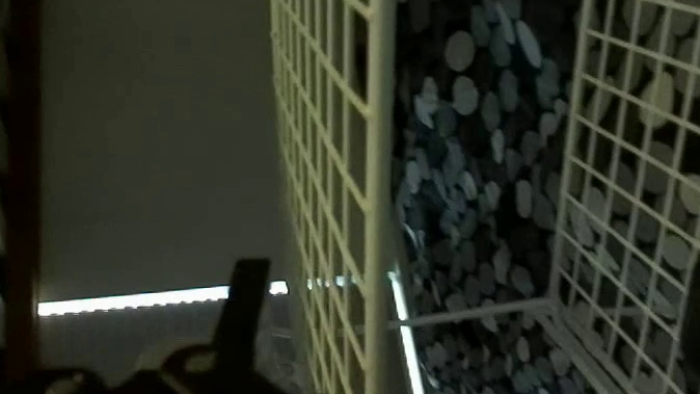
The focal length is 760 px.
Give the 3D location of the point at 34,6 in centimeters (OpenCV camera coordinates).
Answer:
(-65.5, -39.5, 156.6)

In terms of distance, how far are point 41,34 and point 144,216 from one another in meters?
0.465

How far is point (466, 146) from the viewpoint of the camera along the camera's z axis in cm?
106.8

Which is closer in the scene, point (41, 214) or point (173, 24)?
point (41, 214)

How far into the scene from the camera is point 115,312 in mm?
1341

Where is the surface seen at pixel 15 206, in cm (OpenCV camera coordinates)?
(-59.6, 1.7, 134.1)

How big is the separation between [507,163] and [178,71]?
885 mm

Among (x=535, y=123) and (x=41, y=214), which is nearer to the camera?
(x=535, y=123)

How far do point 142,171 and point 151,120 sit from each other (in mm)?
118

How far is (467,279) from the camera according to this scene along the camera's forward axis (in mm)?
1090

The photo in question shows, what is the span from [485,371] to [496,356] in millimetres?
51

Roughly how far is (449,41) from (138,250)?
69.3cm

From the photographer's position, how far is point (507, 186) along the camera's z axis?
95.1 centimetres

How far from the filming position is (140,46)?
1605 mm

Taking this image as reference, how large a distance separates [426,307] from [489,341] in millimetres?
246

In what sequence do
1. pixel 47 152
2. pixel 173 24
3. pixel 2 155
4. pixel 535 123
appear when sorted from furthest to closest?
pixel 173 24 > pixel 47 152 > pixel 2 155 > pixel 535 123

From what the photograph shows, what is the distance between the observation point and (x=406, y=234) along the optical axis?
1.338 m

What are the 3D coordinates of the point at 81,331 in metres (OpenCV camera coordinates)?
(-0.468, 0.234, 1.314)

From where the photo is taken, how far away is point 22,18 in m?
1.539

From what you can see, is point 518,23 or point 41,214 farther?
point 41,214

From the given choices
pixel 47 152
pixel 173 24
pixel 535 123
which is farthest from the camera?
pixel 173 24

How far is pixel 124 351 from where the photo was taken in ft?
4.312

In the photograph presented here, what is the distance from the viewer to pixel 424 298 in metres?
1.272
